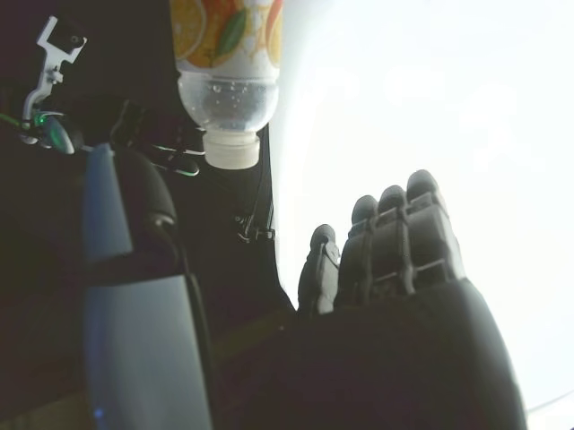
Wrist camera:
The 3D distance between the spot at pixel (240, 151) and the spot at pixel (56, 103) comes to 316mm.
The range from the camera to the spot at pixel (240, 151) is 215mm.
The distance from the camera to the spot at pixel (56, 103) is 346mm.
